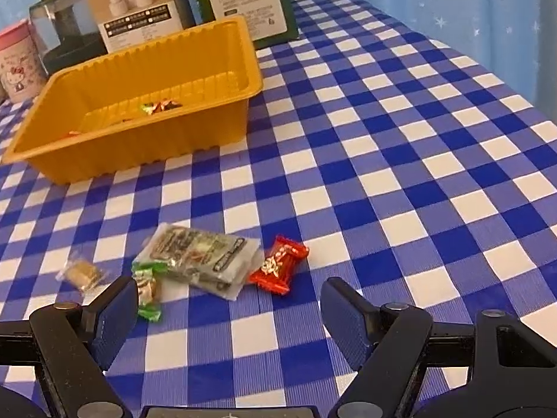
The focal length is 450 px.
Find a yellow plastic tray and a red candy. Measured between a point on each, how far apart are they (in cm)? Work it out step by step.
Yellow plastic tray: at (202, 67), depth ~ 55.6 cm
Red candy: at (275, 273), depth ~ 27.1 cm
Difference in the image plane ~ 21.1 cm
Depth difference = 55.6 - 27.1 = 28.5 cm
Straight-line distance = sqrt(difference in the image plane**2 + depth difference**2) = sqrt(21.1**2 + 28.5**2) = 35.5 cm
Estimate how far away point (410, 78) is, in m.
0.445
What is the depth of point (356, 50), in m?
0.527
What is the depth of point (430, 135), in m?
0.359
